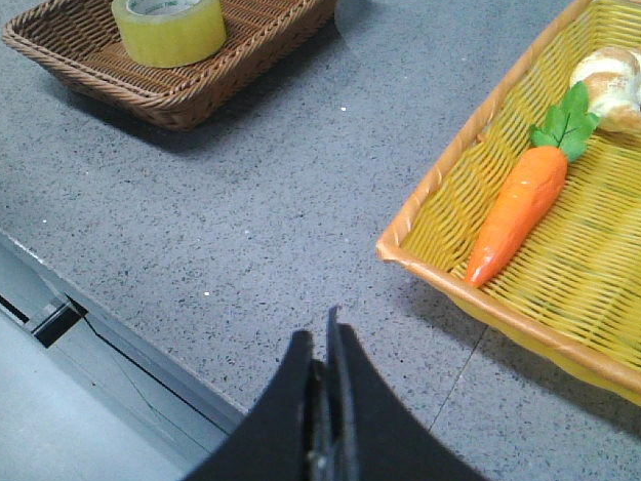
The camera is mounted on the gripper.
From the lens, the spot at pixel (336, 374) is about 4 inches away.
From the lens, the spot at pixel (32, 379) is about 47 inches away.
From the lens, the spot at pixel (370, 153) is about 18 inches away.
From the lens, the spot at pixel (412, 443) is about 3 inches away.
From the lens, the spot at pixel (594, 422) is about 12 inches away.
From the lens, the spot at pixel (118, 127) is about 19 inches away.
